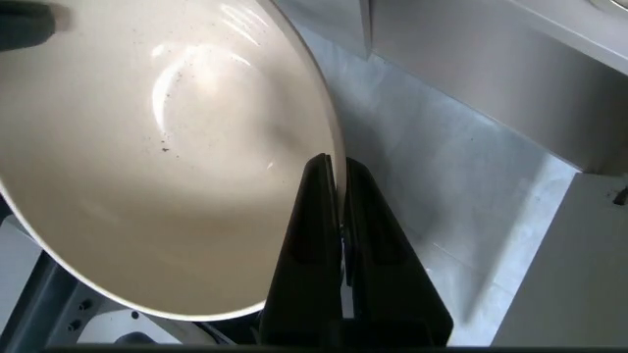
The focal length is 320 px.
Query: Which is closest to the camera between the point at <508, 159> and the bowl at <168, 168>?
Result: The bowl at <168, 168> is closer to the camera.
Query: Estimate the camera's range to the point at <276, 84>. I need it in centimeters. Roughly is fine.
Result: It's 15 centimetres away.
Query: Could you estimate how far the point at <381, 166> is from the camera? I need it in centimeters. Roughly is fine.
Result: Close to 66 centimetres.
